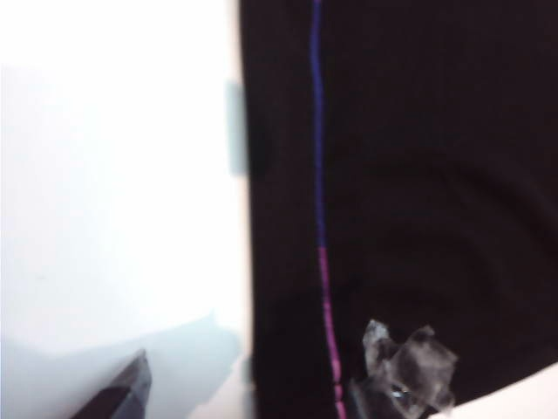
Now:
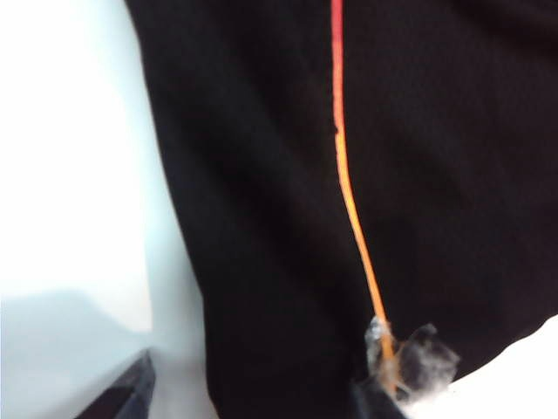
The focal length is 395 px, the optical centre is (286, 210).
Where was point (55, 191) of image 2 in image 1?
out of view
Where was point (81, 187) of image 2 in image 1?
out of view
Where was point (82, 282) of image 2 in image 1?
out of view
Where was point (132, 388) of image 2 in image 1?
on the gripper
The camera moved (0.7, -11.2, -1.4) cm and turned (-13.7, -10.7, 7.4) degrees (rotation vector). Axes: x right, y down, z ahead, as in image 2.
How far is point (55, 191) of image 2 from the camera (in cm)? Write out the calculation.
Same point in image 1: out of view, so can't triangulate
Depth: about 9.2 cm
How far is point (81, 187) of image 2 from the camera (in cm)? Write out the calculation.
Same point in image 1: out of view, so can't triangulate
Depth: about 9.3 cm
